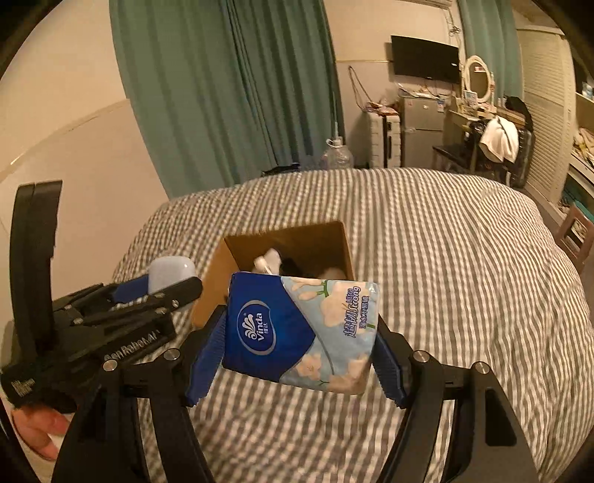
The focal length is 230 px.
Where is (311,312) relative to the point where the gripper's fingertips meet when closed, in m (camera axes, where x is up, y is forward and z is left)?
(0.010, -0.032, -0.006)

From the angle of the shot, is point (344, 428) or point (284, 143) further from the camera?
point (284, 143)

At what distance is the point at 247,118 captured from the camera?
1.908 m

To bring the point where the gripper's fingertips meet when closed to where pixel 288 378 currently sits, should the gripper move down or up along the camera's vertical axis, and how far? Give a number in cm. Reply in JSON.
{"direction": "down", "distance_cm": 2.2}

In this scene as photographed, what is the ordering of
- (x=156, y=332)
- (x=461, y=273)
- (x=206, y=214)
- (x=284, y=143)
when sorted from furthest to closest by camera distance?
(x=284, y=143), (x=206, y=214), (x=461, y=273), (x=156, y=332)

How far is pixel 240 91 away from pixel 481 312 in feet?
7.558

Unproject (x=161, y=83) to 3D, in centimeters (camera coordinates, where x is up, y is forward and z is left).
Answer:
(100.5, 91.3, 79.8)

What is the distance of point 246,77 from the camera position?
1.638 metres

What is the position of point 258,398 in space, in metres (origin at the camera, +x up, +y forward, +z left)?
(-0.222, 0.289, 0.054)

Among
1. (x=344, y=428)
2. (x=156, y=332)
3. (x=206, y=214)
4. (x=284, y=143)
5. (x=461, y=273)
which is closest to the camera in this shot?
(x=156, y=332)

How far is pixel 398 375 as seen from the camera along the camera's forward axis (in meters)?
0.067

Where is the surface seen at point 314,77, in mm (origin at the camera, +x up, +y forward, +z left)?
(1614, 1681, -183)

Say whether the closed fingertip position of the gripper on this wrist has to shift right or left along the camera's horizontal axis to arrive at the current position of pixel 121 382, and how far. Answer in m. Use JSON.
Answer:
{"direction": "left", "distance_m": 0.066}

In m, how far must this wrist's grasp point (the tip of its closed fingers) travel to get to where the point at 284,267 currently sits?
0.295

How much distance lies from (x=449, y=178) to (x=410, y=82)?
1.754m

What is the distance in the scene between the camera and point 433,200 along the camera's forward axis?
52.6cm

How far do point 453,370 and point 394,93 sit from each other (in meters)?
2.402

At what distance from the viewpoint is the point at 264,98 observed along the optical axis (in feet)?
6.111

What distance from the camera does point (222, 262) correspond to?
0.393m

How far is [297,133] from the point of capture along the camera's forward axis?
2.085m

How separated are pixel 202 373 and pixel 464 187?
0.783 m

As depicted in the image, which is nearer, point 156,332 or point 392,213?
point 156,332

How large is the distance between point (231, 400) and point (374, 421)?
21.3 cm

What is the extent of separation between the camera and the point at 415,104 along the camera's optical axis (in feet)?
4.681

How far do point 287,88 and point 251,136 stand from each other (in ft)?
1.953

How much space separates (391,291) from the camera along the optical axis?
379mm

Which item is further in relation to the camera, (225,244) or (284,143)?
(284,143)
